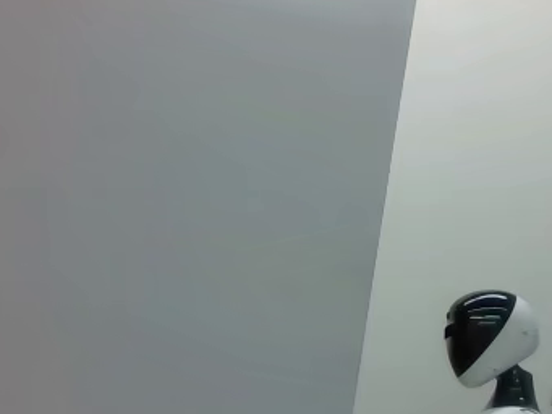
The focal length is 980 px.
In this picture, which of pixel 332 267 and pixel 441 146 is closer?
pixel 332 267

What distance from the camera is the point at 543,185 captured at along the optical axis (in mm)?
2744

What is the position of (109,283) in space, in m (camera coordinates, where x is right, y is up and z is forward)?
(-0.138, -0.064, 0.811)

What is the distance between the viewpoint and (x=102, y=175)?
83.1 centimetres

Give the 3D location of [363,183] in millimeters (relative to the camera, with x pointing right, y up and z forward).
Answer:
(73, 19, 828)

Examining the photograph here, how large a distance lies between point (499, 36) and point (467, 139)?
33.6 centimetres

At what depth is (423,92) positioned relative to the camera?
2.810 meters

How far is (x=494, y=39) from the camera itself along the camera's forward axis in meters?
2.879

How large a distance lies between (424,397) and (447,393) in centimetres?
6.0

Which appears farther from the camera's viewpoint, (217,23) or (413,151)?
(413,151)

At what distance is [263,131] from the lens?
0.837m

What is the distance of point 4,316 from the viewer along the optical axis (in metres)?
0.807

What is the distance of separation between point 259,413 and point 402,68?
0.312 meters

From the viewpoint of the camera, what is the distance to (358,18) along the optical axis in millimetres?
856

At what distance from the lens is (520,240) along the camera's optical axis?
2705 millimetres

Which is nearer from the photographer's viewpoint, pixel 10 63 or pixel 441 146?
pixel 10 63

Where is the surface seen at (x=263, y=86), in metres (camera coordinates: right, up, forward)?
(-0.011, 0.102, 0.845)

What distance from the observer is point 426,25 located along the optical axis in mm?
2891

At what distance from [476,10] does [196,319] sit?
229.8 centimetres

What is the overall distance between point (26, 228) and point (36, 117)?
9.7 cm

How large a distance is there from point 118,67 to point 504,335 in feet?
4.583
